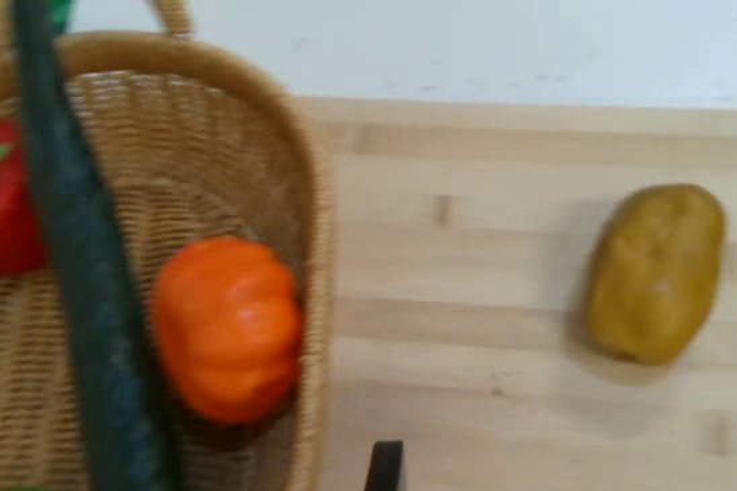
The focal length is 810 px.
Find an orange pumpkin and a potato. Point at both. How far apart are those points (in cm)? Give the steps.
Orange pumpkin: pixel (226, 327), depth ≈ 34.0 cm
Potato: pixel (655, 273), depth ≈ 36.5 cm
Difference across the image ≈ 18.7 cm
Depth difference = 36.5 - 34.0 = 2.5 cm
Total distance = sqrt(difference across the image^2 + depth difference^2) = sqrt(18.7^2 + 2.5^2) = 18.9 cm
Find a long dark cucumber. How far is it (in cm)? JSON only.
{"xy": [101, 365], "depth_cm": 36.0}
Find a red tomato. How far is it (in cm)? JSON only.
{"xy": [16, 202], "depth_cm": 39.8}
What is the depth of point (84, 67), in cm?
44.2
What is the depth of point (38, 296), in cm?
43.9
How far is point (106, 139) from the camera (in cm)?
46.6
